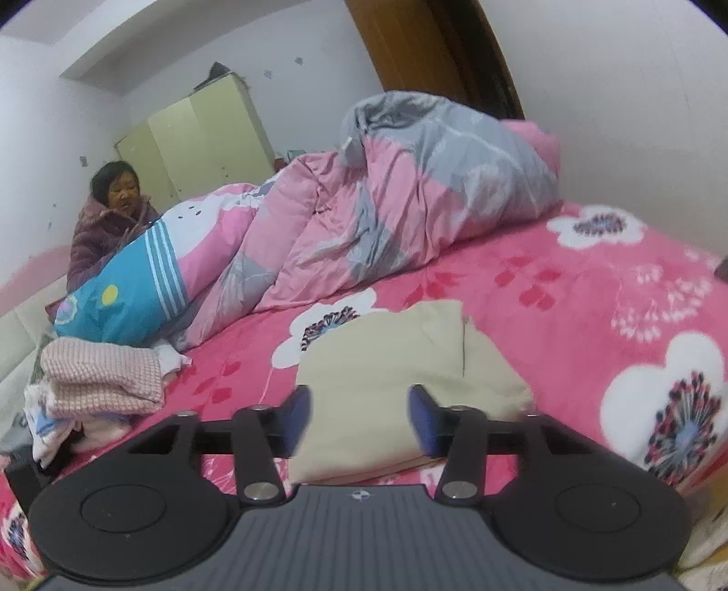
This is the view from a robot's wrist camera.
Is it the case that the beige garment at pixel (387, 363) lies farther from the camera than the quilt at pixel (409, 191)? No.
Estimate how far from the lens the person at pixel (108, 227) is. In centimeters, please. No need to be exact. Estimated at 93 cm.
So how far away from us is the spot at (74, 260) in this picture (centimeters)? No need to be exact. The depth is 85 cm.
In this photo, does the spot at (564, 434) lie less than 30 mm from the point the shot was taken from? No.
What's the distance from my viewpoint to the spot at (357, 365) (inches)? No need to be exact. It's about 16 in away.
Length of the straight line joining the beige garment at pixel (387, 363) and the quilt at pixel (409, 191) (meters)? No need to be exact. Around 0.46 m, point to point.
